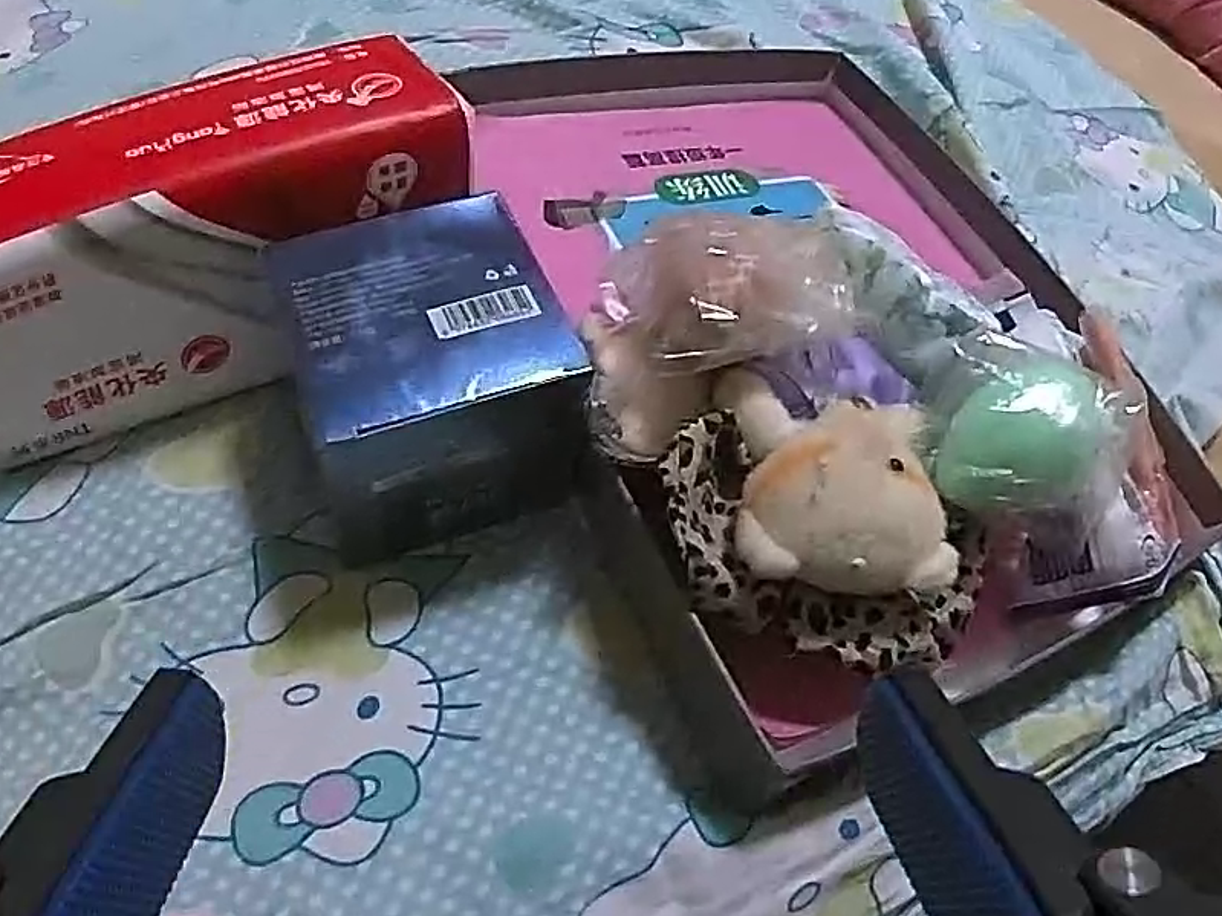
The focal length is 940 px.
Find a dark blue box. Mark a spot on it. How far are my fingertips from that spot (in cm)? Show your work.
Where the fingertips would meet: at (545, 669), depth ≈ 13.1 cm
Dark blue box: at (442, 367), depth ≈ 24.1 cm
Forward = object depth - fingertip depth = 24.1 - 13.1 = 11.0 cm
Right of the fingertips ≈ -2.7 cm
Down from the fingertips ≈ -5.0 cm
Total distance = √(forward² + right² + down²) = √(11.0² + (-2.7)² + (-5.0)²) = 12.4 cm
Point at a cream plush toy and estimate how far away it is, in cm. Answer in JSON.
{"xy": [841, 505], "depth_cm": 22.0}
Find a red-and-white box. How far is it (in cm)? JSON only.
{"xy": [84, 277], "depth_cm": 24.3}
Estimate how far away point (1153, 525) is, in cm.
25.1
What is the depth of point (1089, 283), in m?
0.392
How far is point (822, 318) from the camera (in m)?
0.248
